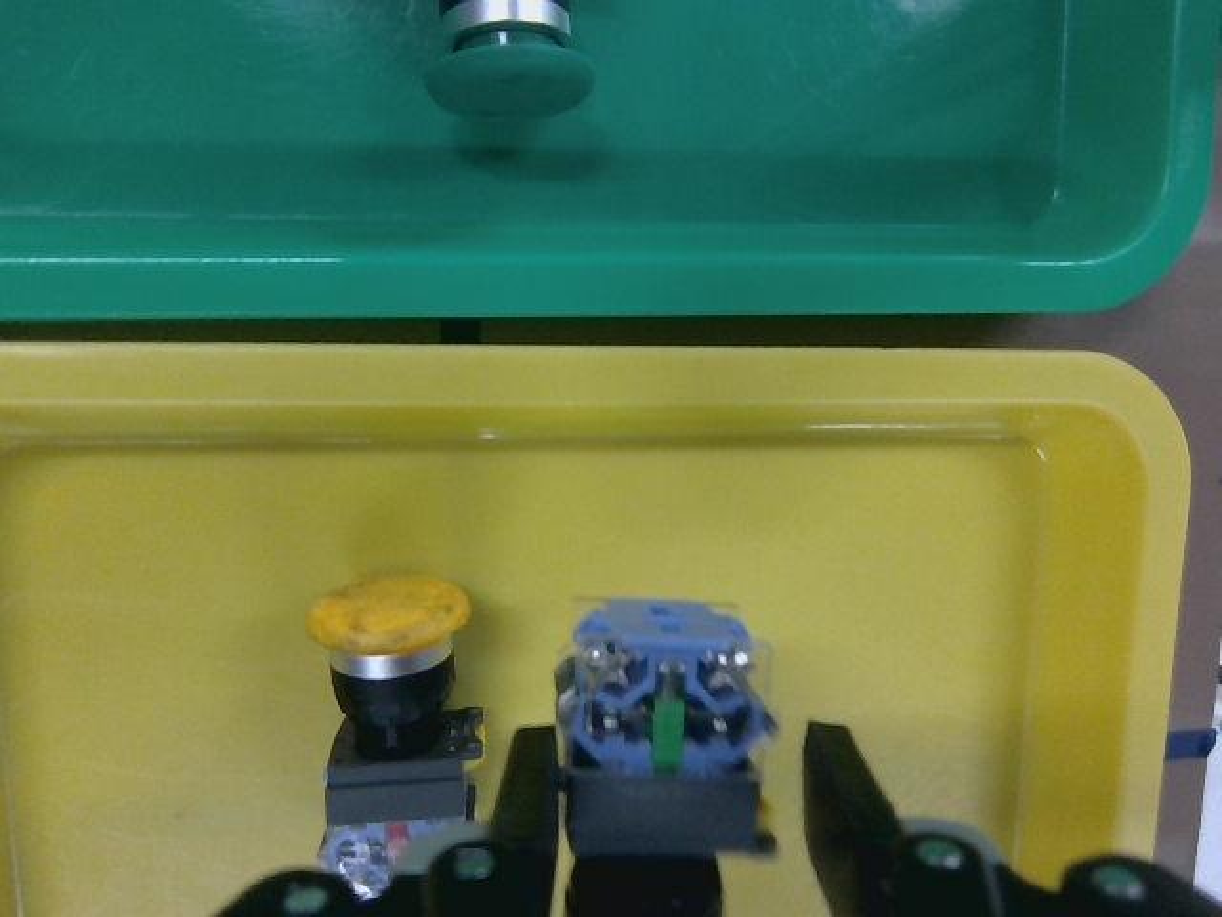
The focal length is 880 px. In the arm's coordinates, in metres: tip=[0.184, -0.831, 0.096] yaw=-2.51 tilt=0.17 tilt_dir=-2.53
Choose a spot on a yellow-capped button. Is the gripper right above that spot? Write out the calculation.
Yellow-capped button: pixel (388, 616)
Where the gripper would land: (682, 784)
Error right in the image ≈ -0.056 m
Error up in the image ≈ 0.019 m
Image right, in the arm's axes = (cos(yaw), sin(yaw)) = (cos(-2.51), sin(-2.51)) = (-0.807, -0.590)
Image up, in the arm's axes = (-sin(yaw), cos(yaw)) = (0.590, -0.807)
Move = error right · image right + error up · image up = -0.056 · (-0.807, -0.590) + 0.019 · (0.590, -0.807) = (0.056, 0.018) m
Target = tip + move = (0.184, -0.831) + (0.056, 0.018) = (0.240, -0.813) m
Length of the move = √(0.056² + 0.018²) = 0.059 m
Lined up (within 0.02 m)? 0.059 ≥ 0.02, so no
